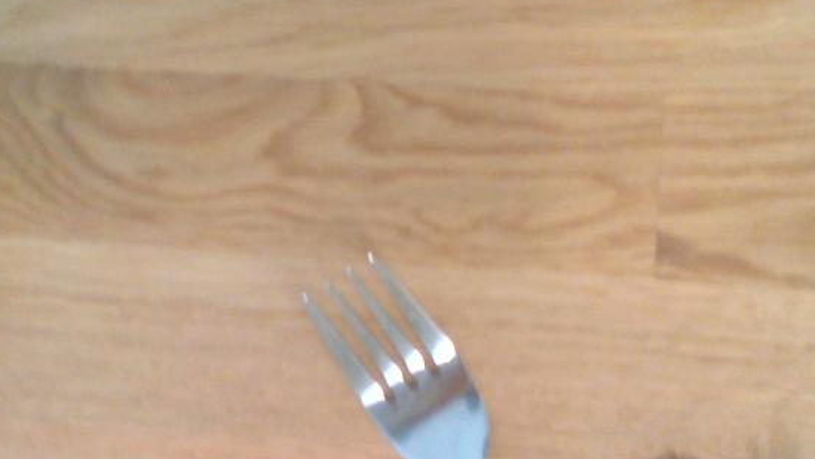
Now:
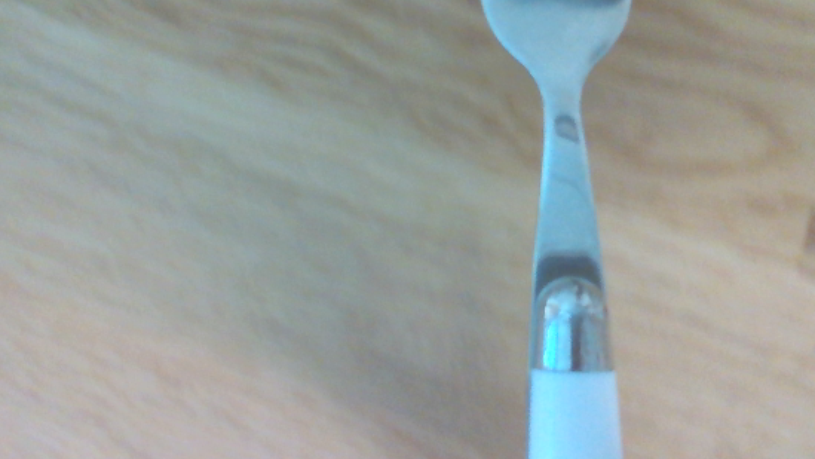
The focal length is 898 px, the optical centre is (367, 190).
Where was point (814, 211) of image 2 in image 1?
[659, 233]
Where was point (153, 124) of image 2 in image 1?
[150, 296]
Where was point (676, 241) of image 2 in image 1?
[562, 284]
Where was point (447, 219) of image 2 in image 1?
[389, 311]
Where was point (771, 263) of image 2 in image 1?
[635, 283]
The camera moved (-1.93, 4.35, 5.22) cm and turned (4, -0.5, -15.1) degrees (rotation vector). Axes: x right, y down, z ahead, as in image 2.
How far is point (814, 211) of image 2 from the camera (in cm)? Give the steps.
Same point in image 1: (659, 233)
Lens distortion: small
Corrected for the turn = (659, 233) rotated by (-4, 0.5, 15.1) degrees = (640, 372)
Shift in x = 640 - 814 = -174 px
Pixels from centre = 640 - 367 = 273 px
Depth = (focal length × move right - pixels from centre × move ahead) / shift = (898 × (-1.93) - 273 × 5.22) / (-174) = (-1733.14 - 1425.06) / (-174) = -3158.2 / (-174) = 18.2 cm
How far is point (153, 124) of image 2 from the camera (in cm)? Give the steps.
Same point in image 1: (150, 296)
Lens distortion: small
Corrected for the turn = (150, 296) rotated by (-4, 0.5, 15.1) degrees = (128, 299)
Shift in y = 299 - 124 = 175 px
Pixels from centre = 299 - 190 = 109 px
Depth = (focal length × move down - pixels from centre × move ahead) / shift = (898 × 4.35 - 109 × 5.22) / 175 = (3906.3 - 568.98) / 175 = 3337.32 / 175 = 19.1 cm
